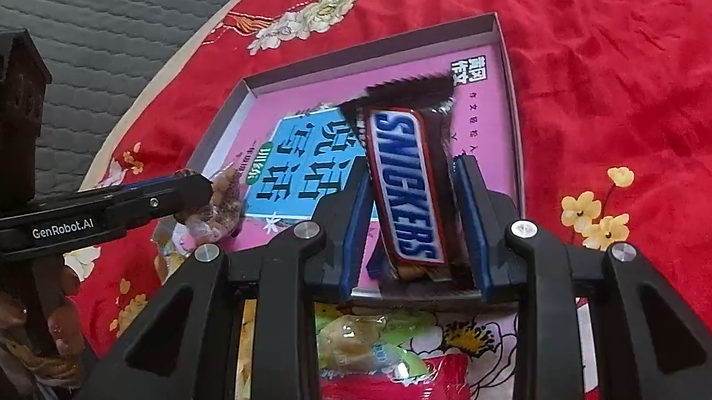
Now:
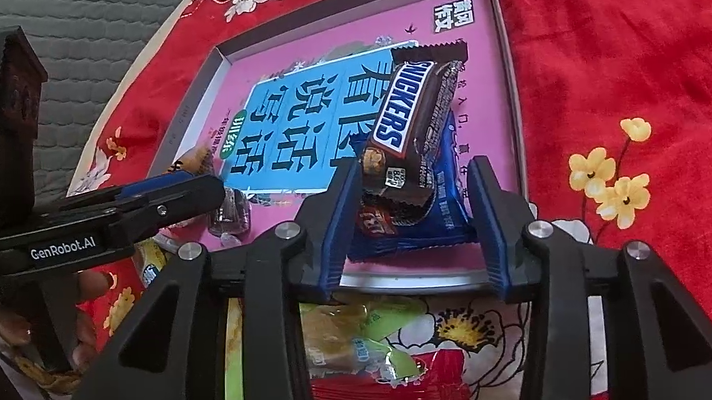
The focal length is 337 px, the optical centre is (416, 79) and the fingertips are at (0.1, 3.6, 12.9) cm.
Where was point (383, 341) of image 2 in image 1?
[398, 347]
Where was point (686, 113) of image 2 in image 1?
[666, 164]
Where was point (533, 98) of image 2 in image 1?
[534, 148]
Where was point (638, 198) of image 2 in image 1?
[618, 233]
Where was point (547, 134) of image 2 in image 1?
[544, 179]
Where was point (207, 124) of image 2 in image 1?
[232, 151]
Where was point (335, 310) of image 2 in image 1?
[358, 319]
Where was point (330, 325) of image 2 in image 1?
[355, 330]
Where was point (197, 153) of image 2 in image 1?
[222, 177]
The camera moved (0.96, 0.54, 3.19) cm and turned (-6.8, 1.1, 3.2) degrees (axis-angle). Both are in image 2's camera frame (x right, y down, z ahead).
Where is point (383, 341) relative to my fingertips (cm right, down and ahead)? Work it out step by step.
In image 1: (398, 347)
Lens distortion: too large to triangulate
Estimated depth ≈ 11.4 cm
Right of the camera ≈ -1.5 cm
Down from the camera ≈ 11.5 cm
From the fingertips = (right, down, depth) - fingertips = (-1.5, 11.5, 11.4) - (0.1, 3.6, 12.9) = (-1.6, 7.9, -1.5) cm
Between the fingers? no
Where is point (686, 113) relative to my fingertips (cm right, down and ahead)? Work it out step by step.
In image 1: (666, 164)
Lens distortion: large, but it mostly cancels out here
Without the rotation = (666, 164) rotated by (6.8, -1.1, -3.2) degrees = (654, 108)
Parallax in x = 654 - 686 = -32 px
Pixels from centre = 654 - 416 = 238 px
Depth = (focal length · move right - pixels from centre · move ahead) / parallax = (337 · 0.96 - 238 · 3.19) / (-32) = (323.52 - 759.22) / (-32) = -435.7 / (-32) = 13.6 cm
Right of the camera ≈ 14.3 cm
Down from the camera ≈ 1.8 cm
From the fingertips = (right, down, depth) - fingertips = (14.3, 1.8, 13.6) - (0.1, 3.6, 12.9) = (14.2, -1.8, 0.7) cm
Between the fingers? no
